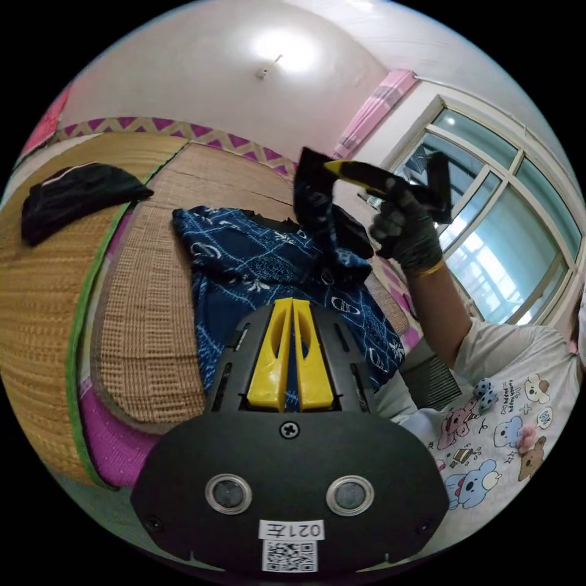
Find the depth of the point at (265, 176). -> 40.7 in.
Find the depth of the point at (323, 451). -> 1.6 in.
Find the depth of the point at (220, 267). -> 10.3 in.
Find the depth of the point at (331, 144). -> 56.3 in.
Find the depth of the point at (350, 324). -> 14.1 in.
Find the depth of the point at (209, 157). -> 31.6 in.
